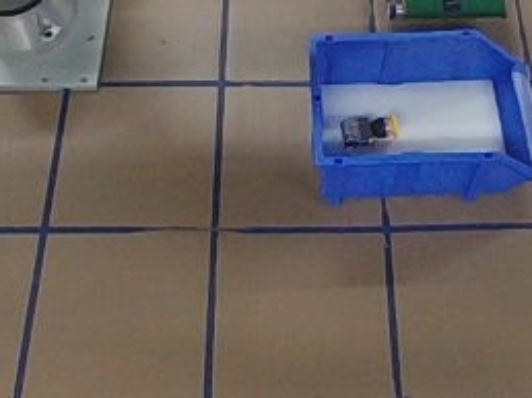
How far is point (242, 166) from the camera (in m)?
1.110
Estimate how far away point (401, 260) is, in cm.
103.5
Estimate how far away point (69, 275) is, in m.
1.031
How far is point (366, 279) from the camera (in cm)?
102.6
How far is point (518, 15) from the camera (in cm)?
123.6
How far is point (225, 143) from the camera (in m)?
1.129
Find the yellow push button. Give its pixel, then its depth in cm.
(355, 130), 107.3 cm
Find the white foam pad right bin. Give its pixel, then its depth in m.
(436, 118), 1.098 m
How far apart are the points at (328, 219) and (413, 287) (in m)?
0.147
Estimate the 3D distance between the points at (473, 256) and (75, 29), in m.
0.703
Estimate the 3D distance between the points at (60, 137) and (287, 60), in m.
0.364
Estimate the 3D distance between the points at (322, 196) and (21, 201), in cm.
42.9
